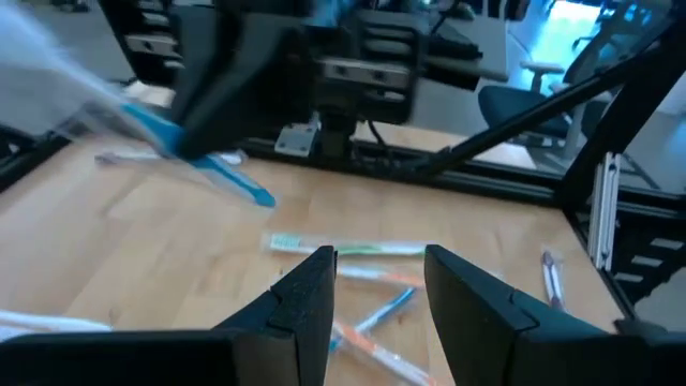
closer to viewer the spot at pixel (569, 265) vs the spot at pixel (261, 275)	The spot at pixel (261, 275).
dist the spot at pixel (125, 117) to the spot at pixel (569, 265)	49 cm.
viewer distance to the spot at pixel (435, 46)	78 cm.
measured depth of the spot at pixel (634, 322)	37 cm.
